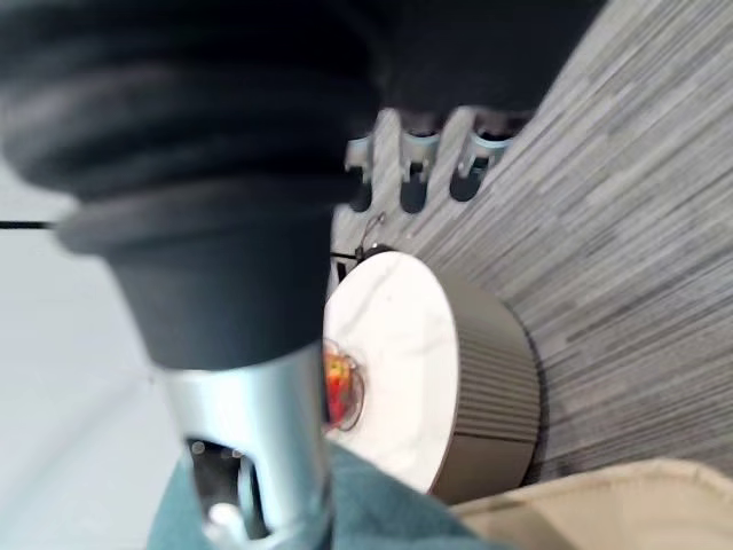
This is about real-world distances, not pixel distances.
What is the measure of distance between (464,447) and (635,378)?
311 millimetres

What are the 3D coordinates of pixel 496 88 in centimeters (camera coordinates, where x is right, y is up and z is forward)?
(3.2, 4.6, 7.8)

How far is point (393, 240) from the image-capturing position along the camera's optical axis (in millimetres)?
1364

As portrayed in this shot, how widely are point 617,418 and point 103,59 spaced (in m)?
0.739

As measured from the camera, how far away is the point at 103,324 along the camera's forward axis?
3.098ft

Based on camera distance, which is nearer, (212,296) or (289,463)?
(212,296)

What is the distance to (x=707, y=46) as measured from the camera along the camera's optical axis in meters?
0.604

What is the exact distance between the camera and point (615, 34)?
2.559 ft

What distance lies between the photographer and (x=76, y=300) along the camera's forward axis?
0.951 metres

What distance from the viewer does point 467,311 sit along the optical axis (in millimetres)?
639

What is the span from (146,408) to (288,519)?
951 millimetres

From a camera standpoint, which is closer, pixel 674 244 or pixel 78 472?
pixel 674 244

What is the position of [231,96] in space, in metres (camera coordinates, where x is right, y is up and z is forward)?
(-0.017, 0.026, 0.047)

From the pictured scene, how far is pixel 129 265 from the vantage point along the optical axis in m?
0.057

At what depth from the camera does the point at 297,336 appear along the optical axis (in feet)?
0.233

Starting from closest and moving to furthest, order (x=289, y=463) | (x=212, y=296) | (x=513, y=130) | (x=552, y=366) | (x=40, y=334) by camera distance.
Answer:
(x=212, y=296), (x=289, y=463), (x=513, y=130), (x=552, y=366), (x=40, y=334)

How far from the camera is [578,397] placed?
0.627 meters

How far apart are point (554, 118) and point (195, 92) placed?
105.7cm

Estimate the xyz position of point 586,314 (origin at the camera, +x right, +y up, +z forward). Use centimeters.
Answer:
(44.4, -5.1, 65.9)

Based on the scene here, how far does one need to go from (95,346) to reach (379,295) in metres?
0.760

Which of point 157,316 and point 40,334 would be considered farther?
point 40,334

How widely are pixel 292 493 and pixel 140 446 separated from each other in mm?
918

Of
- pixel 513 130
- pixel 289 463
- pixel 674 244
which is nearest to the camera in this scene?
pixel 289 463
